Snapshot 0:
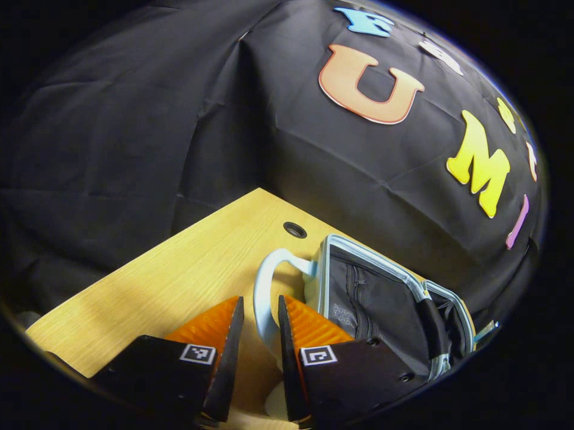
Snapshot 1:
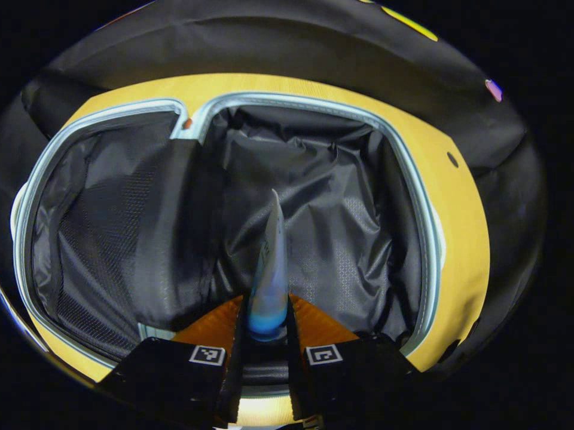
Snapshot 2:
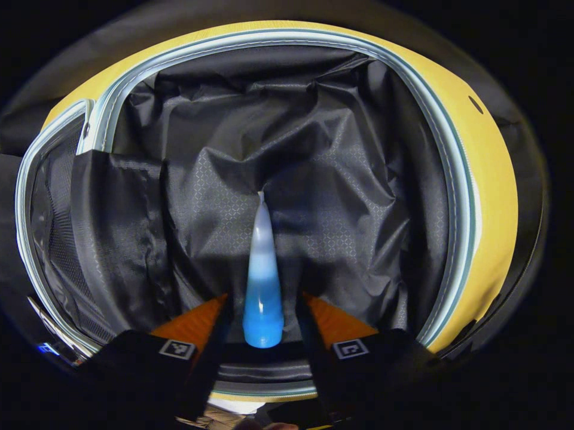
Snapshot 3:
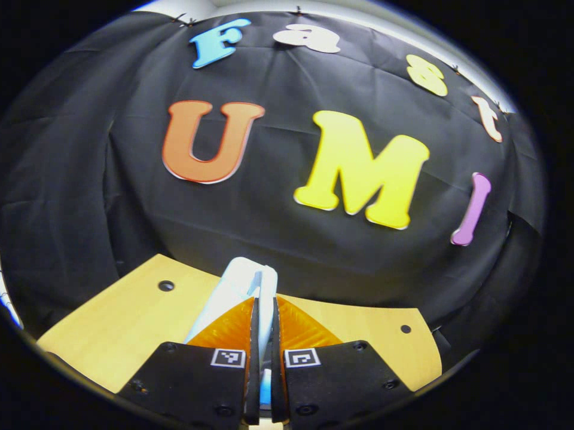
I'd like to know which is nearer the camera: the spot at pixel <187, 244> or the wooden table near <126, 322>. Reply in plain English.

The wooden table near <126, 322> is in front.

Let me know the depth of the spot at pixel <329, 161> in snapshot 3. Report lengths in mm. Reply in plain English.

It's about 452 millimeters away.

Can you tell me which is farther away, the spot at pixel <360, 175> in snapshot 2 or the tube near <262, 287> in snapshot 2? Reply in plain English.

The spot at pixel <360, 175> in snapshot 2 is further away.

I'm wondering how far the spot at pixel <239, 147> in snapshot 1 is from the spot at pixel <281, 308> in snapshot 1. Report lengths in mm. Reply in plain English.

About 190 millimeters.

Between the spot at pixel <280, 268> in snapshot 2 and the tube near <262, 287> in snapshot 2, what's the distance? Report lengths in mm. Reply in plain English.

Somewhere around 23 millimeters.

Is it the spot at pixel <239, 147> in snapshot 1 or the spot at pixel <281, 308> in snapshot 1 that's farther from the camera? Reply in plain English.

The spot at pixel <239, 147> in snapshot 1 is further away.

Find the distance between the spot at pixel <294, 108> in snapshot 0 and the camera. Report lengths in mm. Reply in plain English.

Roughly 407 millimeters from the viewpoint.

